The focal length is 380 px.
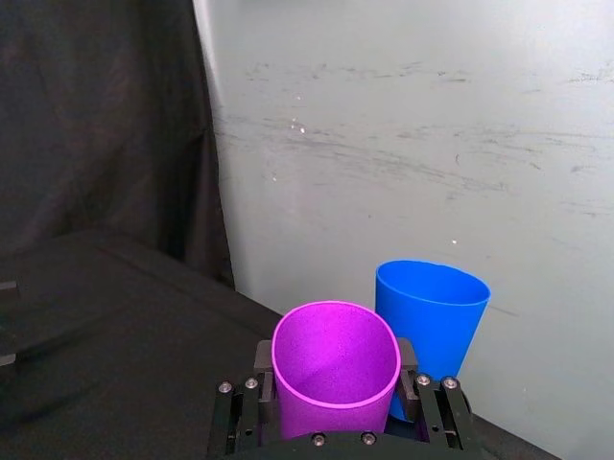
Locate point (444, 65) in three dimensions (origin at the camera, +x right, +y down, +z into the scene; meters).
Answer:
(0.190, -0.226, 0.514)

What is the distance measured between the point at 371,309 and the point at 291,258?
22.4cm

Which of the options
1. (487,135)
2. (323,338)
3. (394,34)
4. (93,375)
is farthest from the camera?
(394,34)

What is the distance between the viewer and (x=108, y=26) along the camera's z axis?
691mm

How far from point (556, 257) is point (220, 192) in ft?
2.30

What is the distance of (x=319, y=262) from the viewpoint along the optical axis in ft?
2.65

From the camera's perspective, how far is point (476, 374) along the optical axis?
0.63 m

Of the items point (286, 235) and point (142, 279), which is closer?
point (142, 279)

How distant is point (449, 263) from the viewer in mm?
599

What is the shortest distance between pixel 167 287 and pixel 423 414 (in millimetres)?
482

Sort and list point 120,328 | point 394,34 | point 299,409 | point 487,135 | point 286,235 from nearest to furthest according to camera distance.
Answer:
point 299,409 < point 120,328 < point 487,135 < point 394,34 < point 286,235

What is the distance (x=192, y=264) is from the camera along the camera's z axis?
920 mm

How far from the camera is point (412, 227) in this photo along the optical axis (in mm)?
627

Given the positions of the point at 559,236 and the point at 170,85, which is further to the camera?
the point at 170,85

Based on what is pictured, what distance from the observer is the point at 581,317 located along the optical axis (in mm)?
494

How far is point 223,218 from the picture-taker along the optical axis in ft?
3.05

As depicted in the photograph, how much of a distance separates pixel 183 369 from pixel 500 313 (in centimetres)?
45.7

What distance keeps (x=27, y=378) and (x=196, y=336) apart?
172 mm

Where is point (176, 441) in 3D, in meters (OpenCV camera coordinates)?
(-0.111, 0.181, 0.321)

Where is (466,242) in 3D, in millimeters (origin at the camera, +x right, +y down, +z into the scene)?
(243, 19, 571)

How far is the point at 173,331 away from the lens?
1.500 ft

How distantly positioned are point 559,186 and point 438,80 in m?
0.21

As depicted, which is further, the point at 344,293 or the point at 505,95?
the point at 344,293
